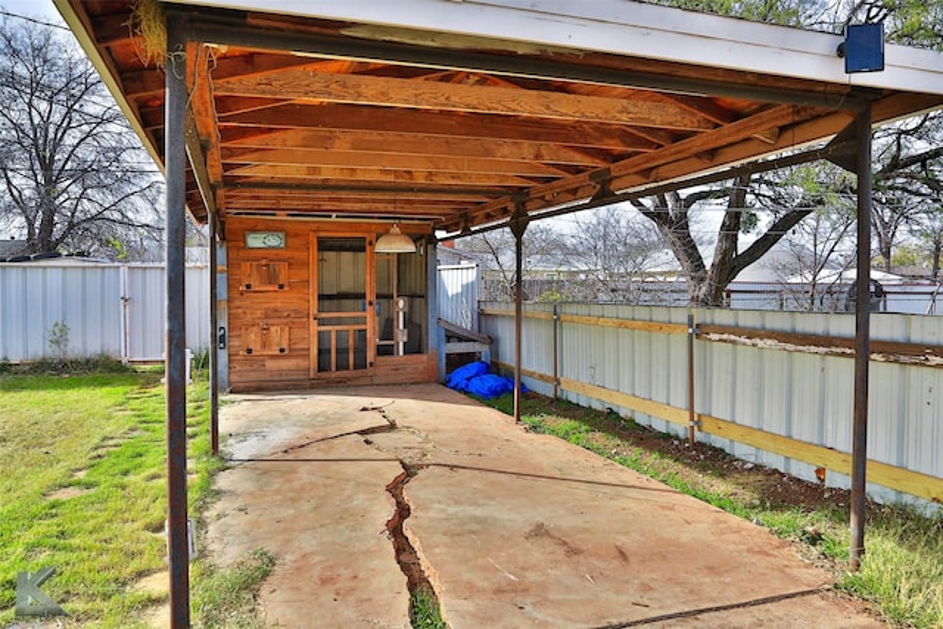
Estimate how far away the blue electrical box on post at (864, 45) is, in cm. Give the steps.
Edges: (864, 23), (864, 72)
Real span ~ 20.6 cm
Apparent span = 72 - 23 = 49 px
Focal length ~ 600 px
Depth = focal length * real span / apparent span = 600 * 20.6 / 49 = 252.2 cm
